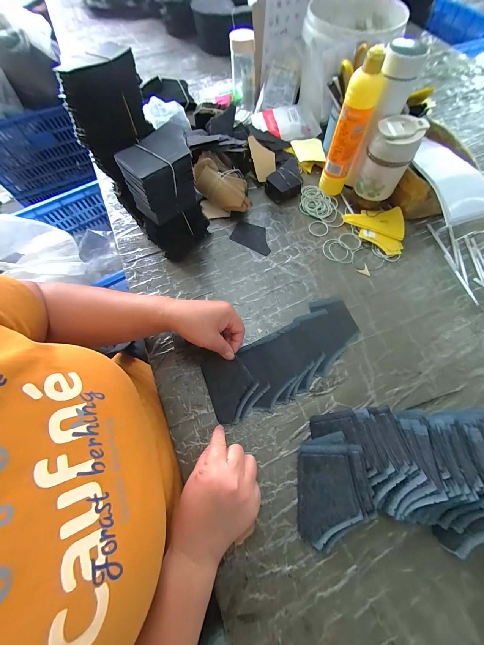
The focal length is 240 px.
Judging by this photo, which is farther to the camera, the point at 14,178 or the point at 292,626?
the point at 14,178

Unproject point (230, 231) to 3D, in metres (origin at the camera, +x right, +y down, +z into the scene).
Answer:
(-0.021, -0.198, 0.496)

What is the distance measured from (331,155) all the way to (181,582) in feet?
2.175

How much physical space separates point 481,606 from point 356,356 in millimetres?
295

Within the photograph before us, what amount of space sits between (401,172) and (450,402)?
401 millimetres

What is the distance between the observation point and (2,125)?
3.028 ft

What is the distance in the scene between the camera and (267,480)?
337mm

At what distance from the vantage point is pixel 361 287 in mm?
440

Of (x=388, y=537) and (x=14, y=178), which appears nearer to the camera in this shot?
(x=388, y=537)

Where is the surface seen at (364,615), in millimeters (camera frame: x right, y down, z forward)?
(139, 323, 285)

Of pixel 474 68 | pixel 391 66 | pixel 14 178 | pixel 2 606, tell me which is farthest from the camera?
pixel 14 178

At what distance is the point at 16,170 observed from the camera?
3.540 feet

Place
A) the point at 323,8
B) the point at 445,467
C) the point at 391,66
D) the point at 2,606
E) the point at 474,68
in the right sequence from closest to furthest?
the point at 2,606 < the point at 445,467 < the point at 391,66 < the point at 323,8 < the point at 474,68

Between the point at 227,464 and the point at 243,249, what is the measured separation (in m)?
0.367

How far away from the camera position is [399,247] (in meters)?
0.455

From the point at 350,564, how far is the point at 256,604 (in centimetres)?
11.7

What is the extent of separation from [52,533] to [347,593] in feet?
1.057

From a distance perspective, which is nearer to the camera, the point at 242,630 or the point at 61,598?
the point at 61,598

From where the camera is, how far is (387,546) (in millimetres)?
307

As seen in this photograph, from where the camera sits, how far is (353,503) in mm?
300

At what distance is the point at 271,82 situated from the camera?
56.6 cm

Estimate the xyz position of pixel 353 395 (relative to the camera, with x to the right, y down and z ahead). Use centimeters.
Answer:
(17.5, 10.9, 37.3)

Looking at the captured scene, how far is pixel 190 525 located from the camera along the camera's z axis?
0.274 m
